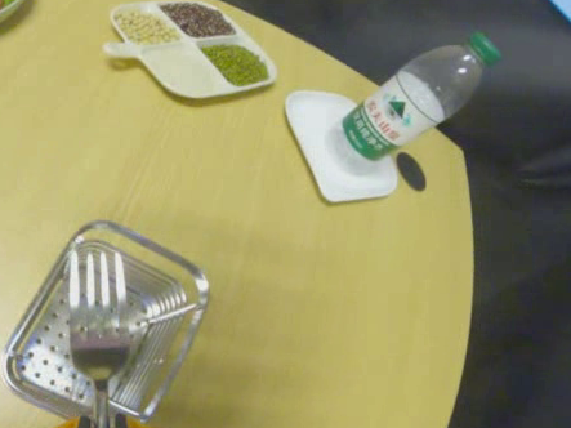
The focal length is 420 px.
Relative to the camera, point (353, 223) sits at a depth of 425 mm.
Straight-line distance, point (210, 101) to point (455, 384): 446 mm.
Of the two, point (210, 101) and point (334, 103), the farther is point (334, 103).
Along the camera's viewing axis, point (379, 165) is 464 mm out.
